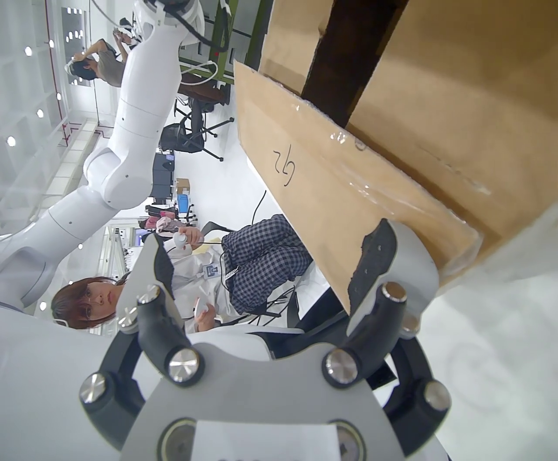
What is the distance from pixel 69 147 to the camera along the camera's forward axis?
5.024 metres

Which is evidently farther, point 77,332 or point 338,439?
point 77,332

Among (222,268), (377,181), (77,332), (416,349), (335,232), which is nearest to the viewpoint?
(416,349)

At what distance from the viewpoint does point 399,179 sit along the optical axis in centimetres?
10.0

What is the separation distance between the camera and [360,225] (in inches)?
4.95

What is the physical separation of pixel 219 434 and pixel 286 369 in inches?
0.84

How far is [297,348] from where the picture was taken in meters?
0.714

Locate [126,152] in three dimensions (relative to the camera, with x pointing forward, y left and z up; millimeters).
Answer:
(354, 249, 119)

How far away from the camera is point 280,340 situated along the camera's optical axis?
681 millimetres

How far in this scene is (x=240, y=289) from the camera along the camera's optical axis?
3.034 ft

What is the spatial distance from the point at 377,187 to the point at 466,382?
0.292 metres

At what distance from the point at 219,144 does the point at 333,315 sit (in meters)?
2.766

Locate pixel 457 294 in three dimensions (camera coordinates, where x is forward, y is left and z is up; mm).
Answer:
(224, -220, -86)

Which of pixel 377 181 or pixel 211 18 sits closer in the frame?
pixel 377 181

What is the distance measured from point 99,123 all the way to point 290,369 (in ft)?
24.495

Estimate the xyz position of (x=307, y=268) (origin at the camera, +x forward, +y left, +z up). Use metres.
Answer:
(0.873, -0.157, -0.201)

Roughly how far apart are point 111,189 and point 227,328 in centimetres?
39.9

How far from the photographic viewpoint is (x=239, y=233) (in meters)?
0.974

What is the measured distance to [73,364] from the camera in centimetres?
27.7

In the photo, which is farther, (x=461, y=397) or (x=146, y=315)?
(x=461, y=397)

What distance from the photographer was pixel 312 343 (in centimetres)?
71.2

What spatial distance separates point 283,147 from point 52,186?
6.966 m

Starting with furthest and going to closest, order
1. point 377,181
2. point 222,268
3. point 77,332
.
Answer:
point 222,268, point 77,332, point 377,181
